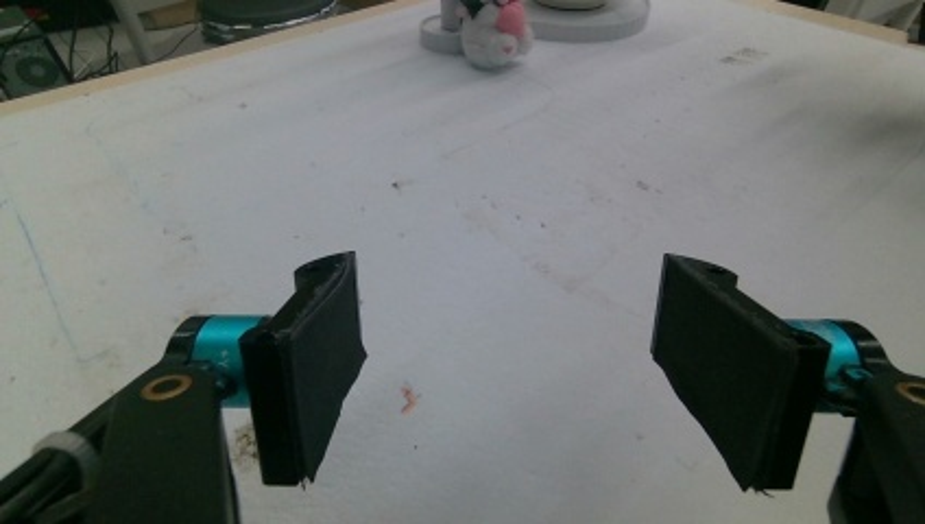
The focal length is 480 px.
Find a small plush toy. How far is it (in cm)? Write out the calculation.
Location: (496, 33)
Edge pixels: (461, 34), (531, 34)
Span in pixels = 531 - 461 = 70 px
Physical span ≈ 5.5 cm
Depth = focal length × physical span / span in pixels = 480 × 5.5 / 70 = 37.7 cm
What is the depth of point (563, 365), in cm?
19.5
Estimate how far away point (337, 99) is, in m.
0.352
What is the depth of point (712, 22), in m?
0.478
